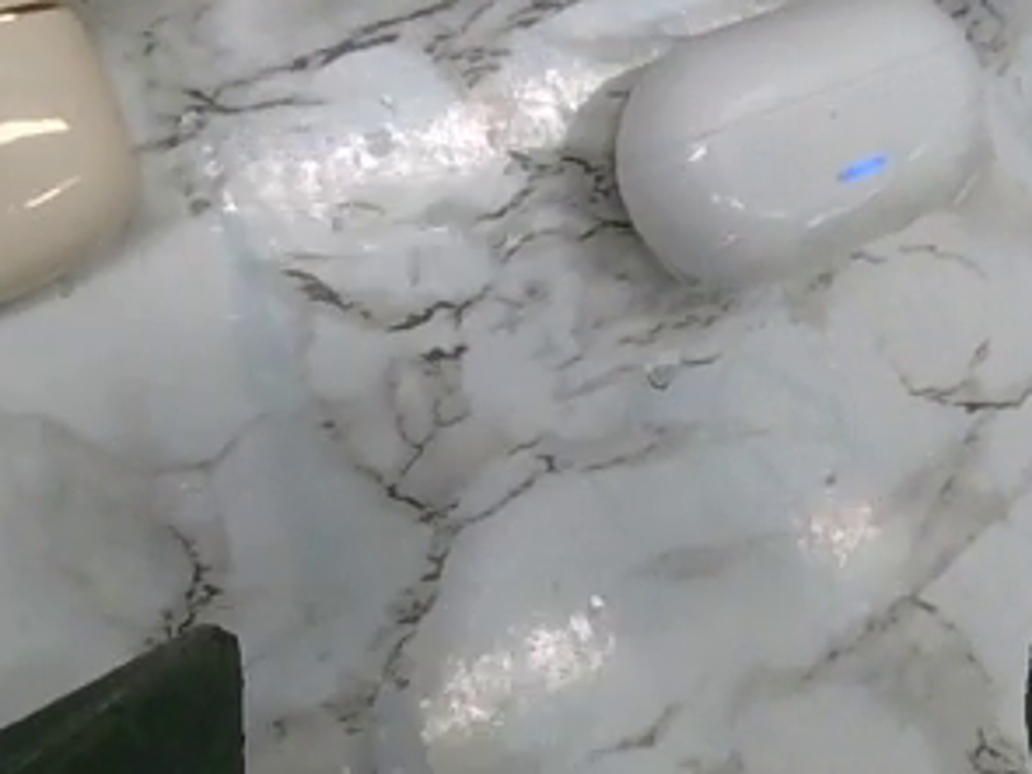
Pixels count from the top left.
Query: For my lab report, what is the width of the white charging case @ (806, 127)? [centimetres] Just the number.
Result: 3.9
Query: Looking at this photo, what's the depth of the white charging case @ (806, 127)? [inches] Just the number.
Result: 8.4
